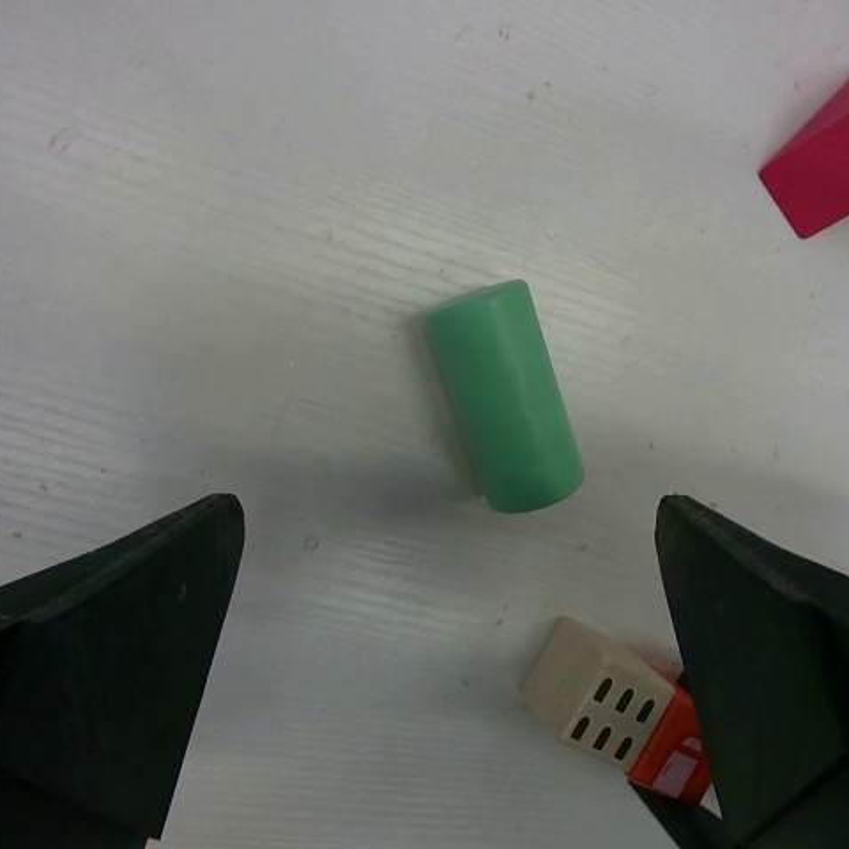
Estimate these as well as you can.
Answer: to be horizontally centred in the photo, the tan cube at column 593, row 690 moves left.
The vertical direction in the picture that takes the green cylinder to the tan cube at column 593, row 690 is down.
